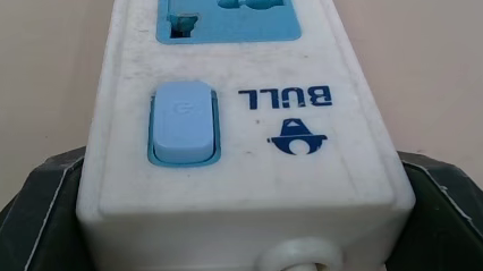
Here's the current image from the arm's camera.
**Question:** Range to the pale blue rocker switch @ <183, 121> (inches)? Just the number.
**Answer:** 3.1

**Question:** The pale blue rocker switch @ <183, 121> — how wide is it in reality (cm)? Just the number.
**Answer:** 1.1

